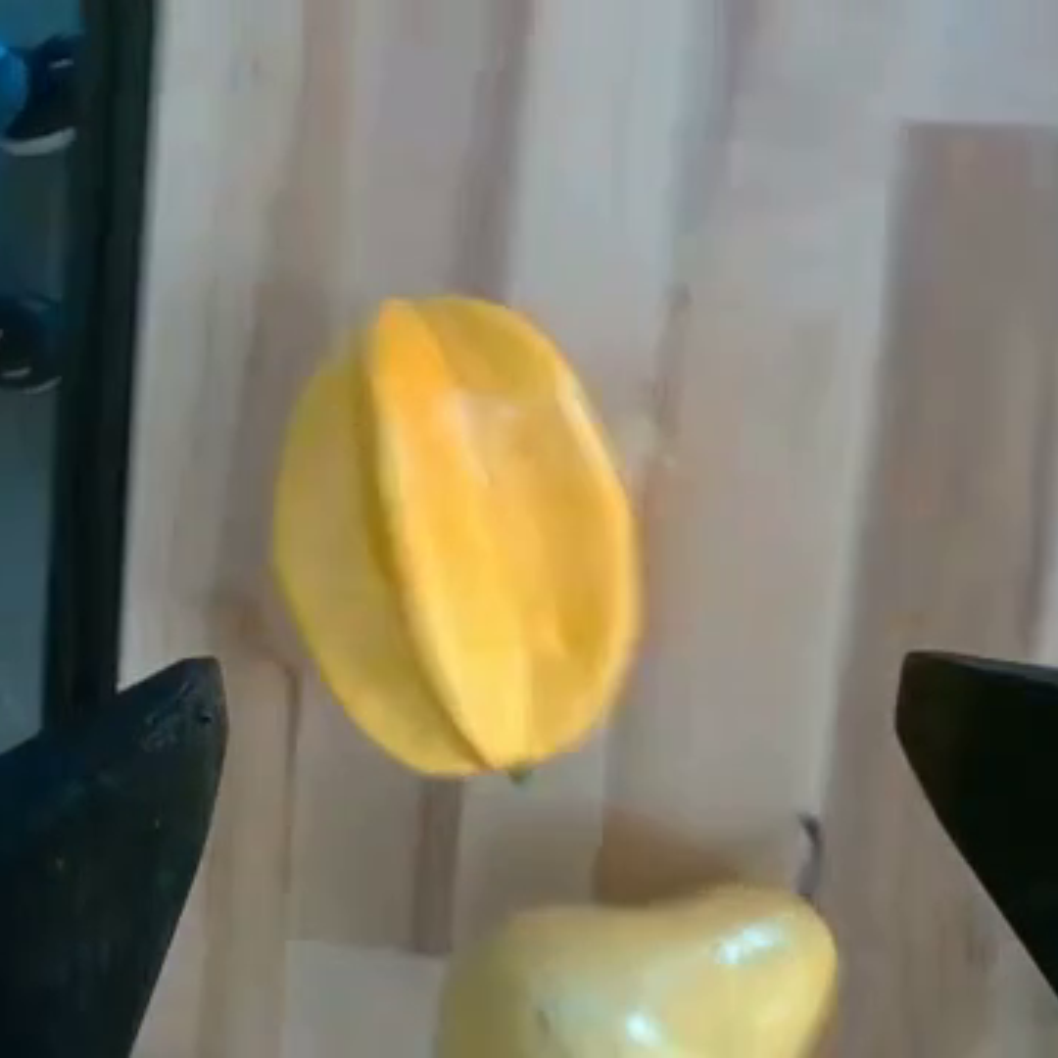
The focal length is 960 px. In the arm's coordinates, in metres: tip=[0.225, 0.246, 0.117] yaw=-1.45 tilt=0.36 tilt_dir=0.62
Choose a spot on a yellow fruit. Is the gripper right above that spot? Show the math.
Yellow fruit: at (692, 980)
Where the gripper would land: (608, 605)
Offset right in the picture ≈ 0.018 m
Offset up in the picture ≈ -0.080 m
Picture right, in the arm's axes = (cos(yaw), sin(yaw)) = (cos(-1.45), sin(-1.45)) = (0.121, -0.993)
Picture up, in the arm's axes = (-sin(yaw), cos(yaw)) = (0.993, 0.121)
Move = offset right × picture right + offset up × picture up = 0.018 × (0.121, -0.993) + (-0.080) × (0.993, 0.121) = (-0.077, -0.028) m
Target = tip + move = (0.225, 0.246) + (-0.077, -0.028) = (0.148, 0.218) m
Length of the move = √((-0.077)² + (-0.028)²) = 0.082 m
Lined up (within 0.02 m)? 0.082 ≥ 0.02, so no
